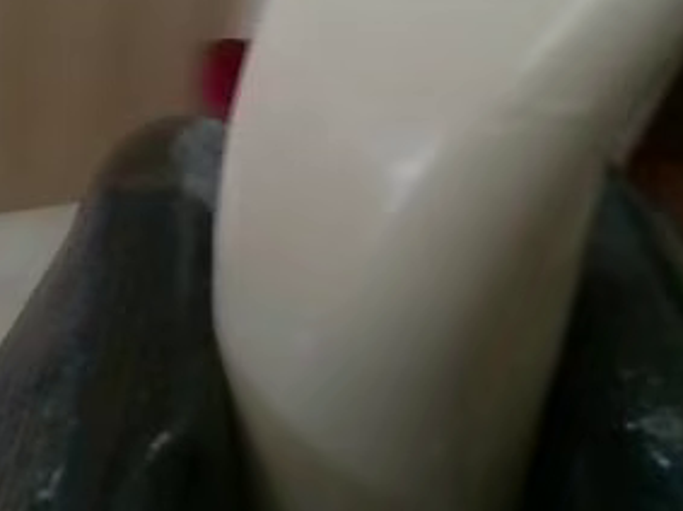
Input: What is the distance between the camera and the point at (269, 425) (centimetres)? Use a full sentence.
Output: The point at (269, 425) appears at a camera distance of 6 centimetres.
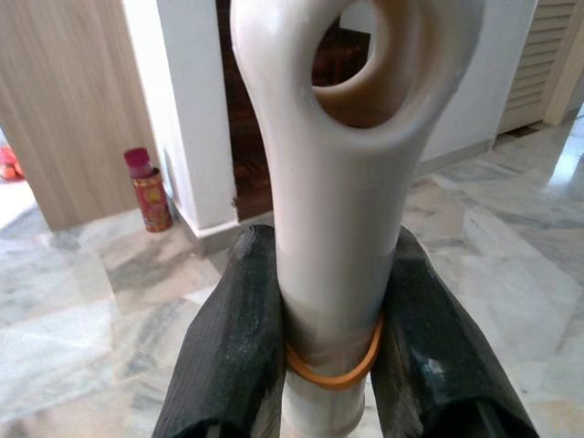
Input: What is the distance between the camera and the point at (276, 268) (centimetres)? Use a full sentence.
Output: The point at (276, 268) appears at a camera distance of 7 centimetres.
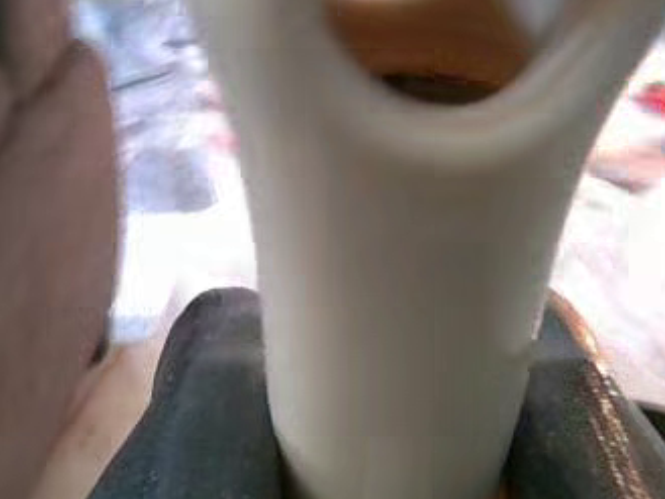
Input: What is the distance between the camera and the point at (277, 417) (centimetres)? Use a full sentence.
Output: The point at (277, 417) appears at a camera distance of 6 centimetres.
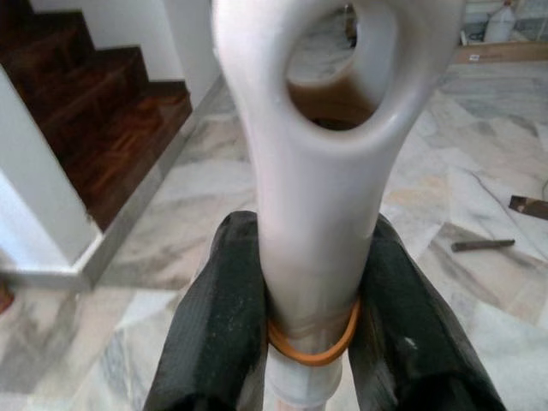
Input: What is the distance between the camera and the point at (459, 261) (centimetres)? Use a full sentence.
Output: The point at (459, 261) appears at a camera distance of 98 centimetres.
